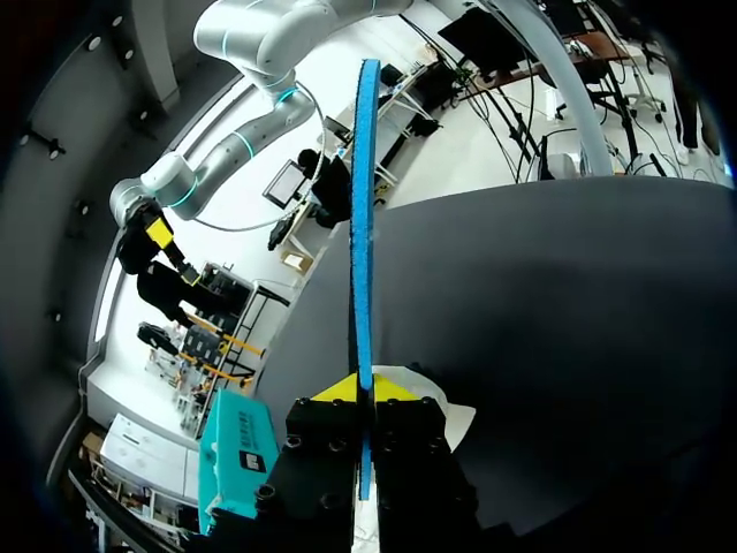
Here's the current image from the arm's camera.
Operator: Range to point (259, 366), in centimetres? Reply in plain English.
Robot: Depth: 87 cm.
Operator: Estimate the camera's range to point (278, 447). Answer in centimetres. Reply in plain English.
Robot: Roughly 46 cm from the viewpoint.
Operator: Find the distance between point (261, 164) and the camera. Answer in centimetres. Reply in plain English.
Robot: About 273 cm from the camera.
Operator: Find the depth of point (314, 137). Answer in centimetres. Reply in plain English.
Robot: I'd estimate 298 cm.
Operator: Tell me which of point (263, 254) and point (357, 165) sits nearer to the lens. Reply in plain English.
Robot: Point (357, 165) is nearer the lens.
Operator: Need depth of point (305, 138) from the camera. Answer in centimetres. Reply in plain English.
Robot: 293 cm or so.
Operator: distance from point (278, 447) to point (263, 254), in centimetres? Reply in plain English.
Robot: About 277 cm, straight-line.
